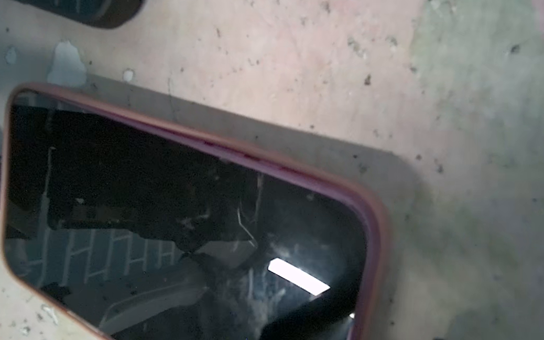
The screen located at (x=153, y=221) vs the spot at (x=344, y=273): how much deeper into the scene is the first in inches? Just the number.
1.2

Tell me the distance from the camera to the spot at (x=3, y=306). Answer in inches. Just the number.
7.5

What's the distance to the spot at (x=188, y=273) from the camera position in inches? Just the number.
4.6

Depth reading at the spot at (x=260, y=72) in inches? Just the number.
4.3

